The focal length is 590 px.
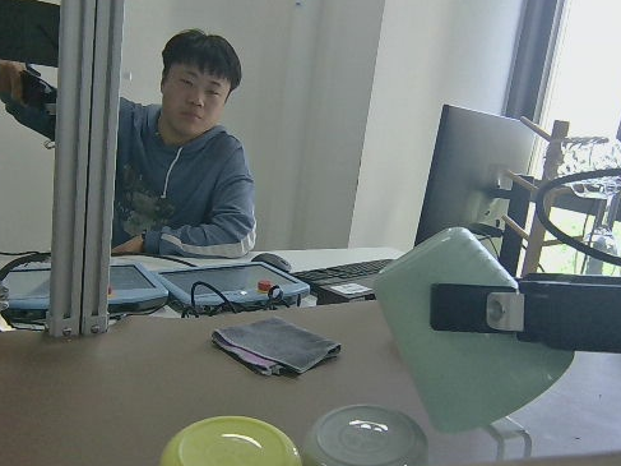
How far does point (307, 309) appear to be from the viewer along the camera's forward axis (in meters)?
0.930

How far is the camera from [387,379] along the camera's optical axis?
0.710 metres

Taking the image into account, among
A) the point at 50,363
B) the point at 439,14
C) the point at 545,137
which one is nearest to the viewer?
the point at 50,363

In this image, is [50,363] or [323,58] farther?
[323,58]

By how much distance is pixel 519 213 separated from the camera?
1243 mm

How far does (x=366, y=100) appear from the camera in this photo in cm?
244.2

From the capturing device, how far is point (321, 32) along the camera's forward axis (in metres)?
2.583

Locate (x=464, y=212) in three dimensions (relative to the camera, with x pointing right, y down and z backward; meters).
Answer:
(0.311, -0.041, -1.200)

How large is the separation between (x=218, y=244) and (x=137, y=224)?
0.274 metres

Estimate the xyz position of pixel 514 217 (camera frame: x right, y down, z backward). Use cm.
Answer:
(42.7, -3.2, -124.7)

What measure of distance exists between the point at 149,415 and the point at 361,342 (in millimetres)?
346

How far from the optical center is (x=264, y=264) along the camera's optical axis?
144.3 cm

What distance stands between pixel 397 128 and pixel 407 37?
36.8 cm

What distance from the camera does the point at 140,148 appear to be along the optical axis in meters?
1.634

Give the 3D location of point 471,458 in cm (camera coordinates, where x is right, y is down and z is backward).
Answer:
(15.2, 21.4, -55.6)

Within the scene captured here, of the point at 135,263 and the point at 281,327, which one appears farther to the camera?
the point at 135,263

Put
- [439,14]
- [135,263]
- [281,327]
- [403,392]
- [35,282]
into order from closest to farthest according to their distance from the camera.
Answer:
[403,392] → [281,327] → [35,282] → [135,263] → [439,14]

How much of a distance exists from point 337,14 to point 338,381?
6.998 feet

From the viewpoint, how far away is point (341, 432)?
0.269 meters

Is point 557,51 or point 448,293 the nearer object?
point 448,293

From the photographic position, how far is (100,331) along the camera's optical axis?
72.6 cm

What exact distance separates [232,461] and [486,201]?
1.119m

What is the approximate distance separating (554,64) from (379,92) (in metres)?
1.030
